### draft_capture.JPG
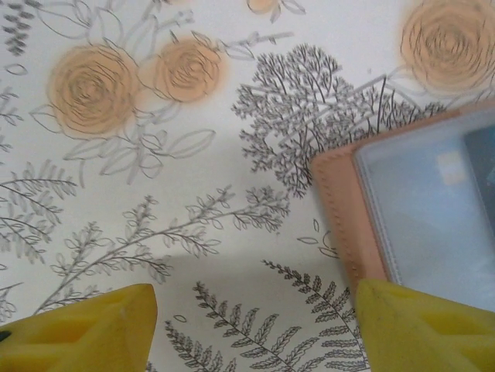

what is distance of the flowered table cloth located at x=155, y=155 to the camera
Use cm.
12.4
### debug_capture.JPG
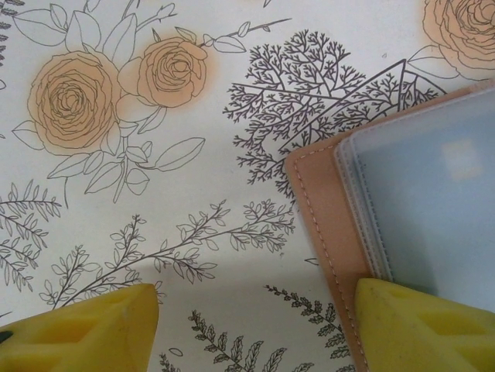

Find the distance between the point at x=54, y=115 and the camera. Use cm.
11.7
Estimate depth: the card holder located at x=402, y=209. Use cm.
8.7
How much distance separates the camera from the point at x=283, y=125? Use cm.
10.3
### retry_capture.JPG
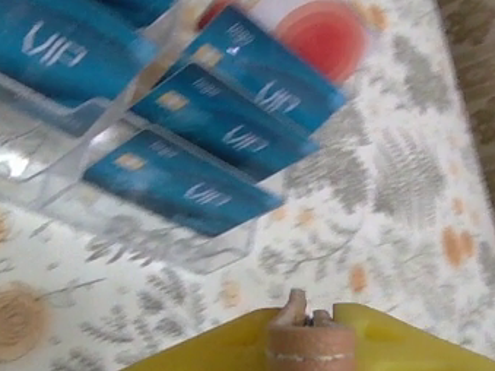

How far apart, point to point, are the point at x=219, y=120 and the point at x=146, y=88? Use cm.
3.7
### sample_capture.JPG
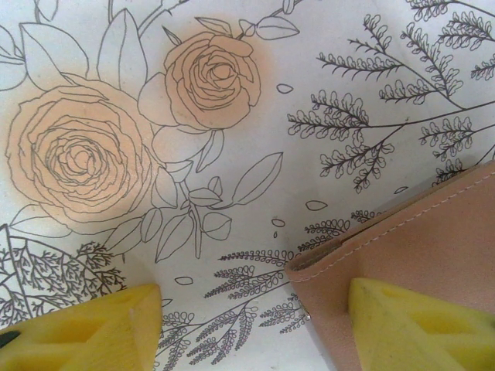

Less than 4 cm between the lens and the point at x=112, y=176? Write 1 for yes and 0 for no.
0
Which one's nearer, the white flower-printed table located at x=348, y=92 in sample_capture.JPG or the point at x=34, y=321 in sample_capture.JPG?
point at x=34, y=321 in sample_capture.JPG
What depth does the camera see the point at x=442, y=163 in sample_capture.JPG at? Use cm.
9.9
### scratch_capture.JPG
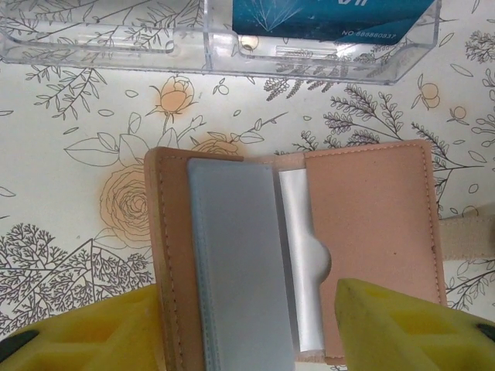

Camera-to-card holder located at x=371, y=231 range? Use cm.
14.6
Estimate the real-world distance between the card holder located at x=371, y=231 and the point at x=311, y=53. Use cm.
9.6
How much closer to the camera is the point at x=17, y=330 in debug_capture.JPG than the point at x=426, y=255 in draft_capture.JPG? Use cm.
4.5
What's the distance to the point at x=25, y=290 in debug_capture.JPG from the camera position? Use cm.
11.7
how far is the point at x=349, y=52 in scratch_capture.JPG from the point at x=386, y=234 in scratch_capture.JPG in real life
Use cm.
9.5
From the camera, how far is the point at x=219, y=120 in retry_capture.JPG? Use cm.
26.4
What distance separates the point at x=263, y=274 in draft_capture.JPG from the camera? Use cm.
11.9
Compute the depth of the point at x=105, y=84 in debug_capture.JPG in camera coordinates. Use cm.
11.4
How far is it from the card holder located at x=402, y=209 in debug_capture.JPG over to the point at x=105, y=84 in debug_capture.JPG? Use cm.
11.2
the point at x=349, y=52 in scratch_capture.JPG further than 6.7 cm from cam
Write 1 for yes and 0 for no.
1
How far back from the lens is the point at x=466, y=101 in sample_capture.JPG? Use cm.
9.6
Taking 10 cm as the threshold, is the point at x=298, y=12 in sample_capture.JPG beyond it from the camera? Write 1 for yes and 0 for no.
0
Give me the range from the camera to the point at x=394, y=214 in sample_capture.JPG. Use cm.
9.2
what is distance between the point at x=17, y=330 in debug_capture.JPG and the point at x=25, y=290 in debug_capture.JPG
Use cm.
6.4
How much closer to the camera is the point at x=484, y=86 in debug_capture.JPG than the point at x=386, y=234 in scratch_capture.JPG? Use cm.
5.2
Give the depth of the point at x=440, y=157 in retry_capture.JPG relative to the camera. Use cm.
58.2
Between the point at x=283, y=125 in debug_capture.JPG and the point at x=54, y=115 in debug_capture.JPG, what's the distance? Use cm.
8.9
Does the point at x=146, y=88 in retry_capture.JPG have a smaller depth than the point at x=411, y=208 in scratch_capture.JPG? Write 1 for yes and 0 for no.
0
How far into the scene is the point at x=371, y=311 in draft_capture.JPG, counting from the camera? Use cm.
8.2
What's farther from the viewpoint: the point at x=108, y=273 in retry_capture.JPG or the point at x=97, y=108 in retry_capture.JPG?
point at x=108, y=273 in retry_capture.JPG
